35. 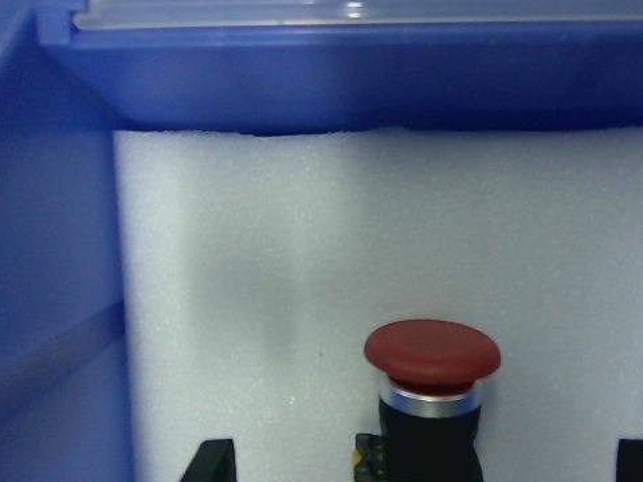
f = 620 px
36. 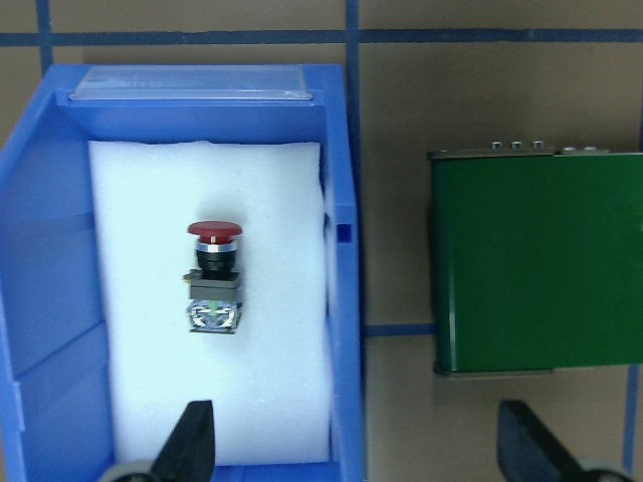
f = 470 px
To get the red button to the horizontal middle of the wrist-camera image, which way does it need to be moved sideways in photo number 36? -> Right
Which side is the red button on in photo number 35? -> Right
